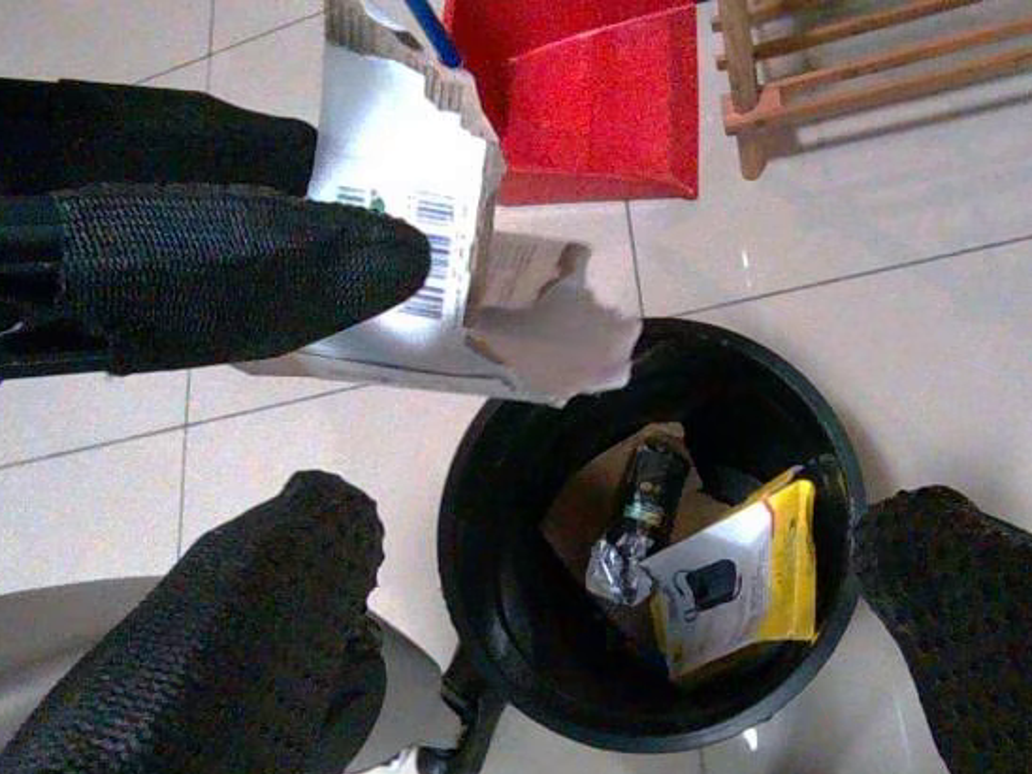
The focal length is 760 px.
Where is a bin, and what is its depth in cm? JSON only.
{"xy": [532, 654], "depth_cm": 54.8}
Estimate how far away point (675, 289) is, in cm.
72.6
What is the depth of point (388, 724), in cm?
46.7
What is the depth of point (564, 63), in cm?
82.0
